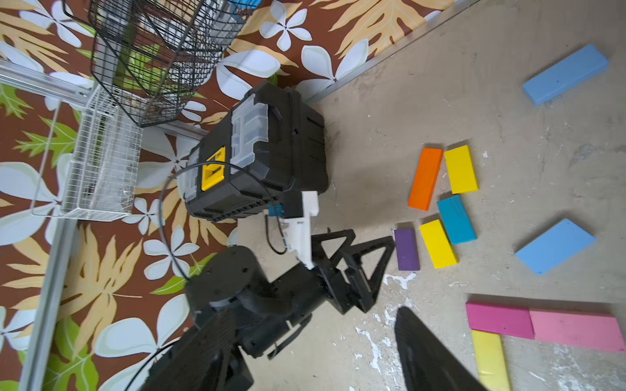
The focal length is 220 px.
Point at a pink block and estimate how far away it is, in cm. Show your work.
Location: (507, 321)
Endpoints: (499, 333), (501, 306)
Size in pixels = √((501 - 499)² + (333 - 306)²) = 27 px
Physical size ≈ 3.0 cm
Depth = focal length × physical size / size in pixels = 220 × 3.0 / 27 = 24.4 cm
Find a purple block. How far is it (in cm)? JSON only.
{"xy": [405, 235], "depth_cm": 34.9}
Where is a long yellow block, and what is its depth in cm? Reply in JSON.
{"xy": [487, 342], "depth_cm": 26.7}
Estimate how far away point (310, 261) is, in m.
0.266
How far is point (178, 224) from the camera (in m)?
0.671
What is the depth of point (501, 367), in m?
0.255
